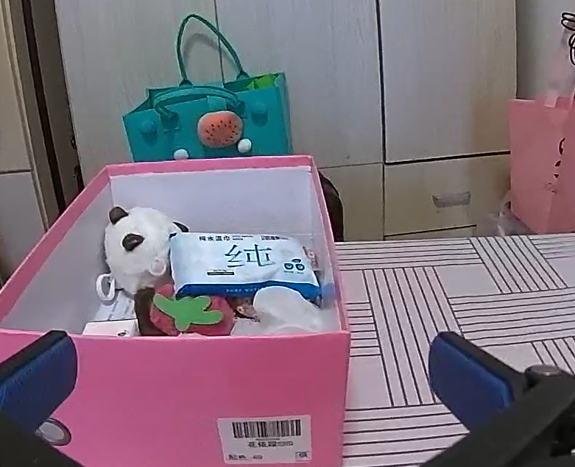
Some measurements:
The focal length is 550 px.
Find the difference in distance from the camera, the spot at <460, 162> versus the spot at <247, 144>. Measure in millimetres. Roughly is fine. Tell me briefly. Roughly 281 mm farther from the camera.
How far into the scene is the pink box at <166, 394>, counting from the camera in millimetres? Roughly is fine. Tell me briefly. It's about 276 mm away.
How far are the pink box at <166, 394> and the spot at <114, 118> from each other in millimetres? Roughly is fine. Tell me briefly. Best guess: 1016 mm.
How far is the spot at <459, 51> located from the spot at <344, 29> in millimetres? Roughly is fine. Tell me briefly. It comes to 279 mm.
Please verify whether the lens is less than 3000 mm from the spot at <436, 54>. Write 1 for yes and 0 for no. 1
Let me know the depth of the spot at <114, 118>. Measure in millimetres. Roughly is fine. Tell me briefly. It's 1175 mm away.
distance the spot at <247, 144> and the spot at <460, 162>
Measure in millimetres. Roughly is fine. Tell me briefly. That's roughly 578 mm.
